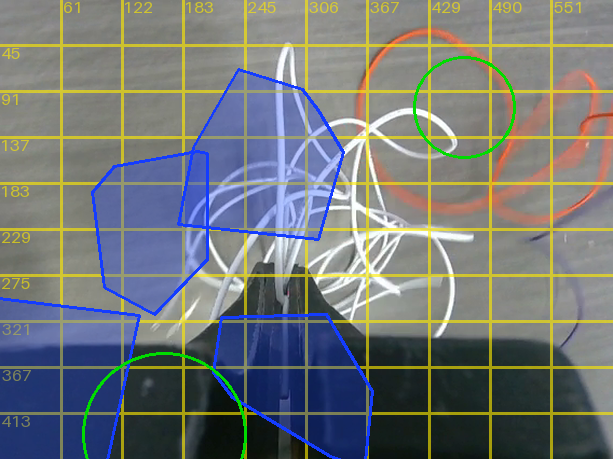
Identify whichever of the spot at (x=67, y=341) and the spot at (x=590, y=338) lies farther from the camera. the spot at (x=590, y=338)
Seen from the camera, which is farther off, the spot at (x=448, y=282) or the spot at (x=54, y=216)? the spot at (x=448, y=282)
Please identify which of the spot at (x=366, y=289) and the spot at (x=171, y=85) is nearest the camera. the spot at (x=171, y=85)
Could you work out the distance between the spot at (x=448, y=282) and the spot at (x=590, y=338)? 12.4 cm
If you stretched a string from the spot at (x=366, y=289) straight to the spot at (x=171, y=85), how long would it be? 14.6 cm
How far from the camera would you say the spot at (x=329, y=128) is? 21.4 cm
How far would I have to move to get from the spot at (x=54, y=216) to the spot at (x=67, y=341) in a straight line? 6.3 cm
